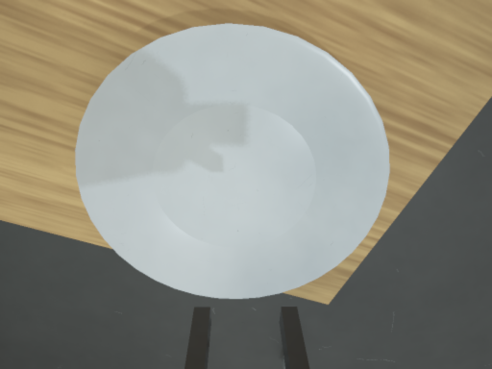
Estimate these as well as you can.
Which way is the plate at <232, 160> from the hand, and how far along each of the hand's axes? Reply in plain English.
To touch the plate, the robot must shift its gripper 0.007m to the left, 0.025m up and 0.100m forward.
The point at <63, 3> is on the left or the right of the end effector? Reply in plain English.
Compared with the jaws, the point at <63, 3> is off to the left.
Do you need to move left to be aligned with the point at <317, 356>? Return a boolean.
false
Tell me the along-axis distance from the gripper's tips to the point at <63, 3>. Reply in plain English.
Projected onto the approach axis, the distance from the fingertips to the point at <63, 3> comes to 0.103m.
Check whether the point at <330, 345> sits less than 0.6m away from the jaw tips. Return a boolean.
true
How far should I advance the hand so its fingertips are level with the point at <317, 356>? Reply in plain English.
In the pointing direction, the distance still to close between the jaws and the point at <317, 356> is 0.111m.
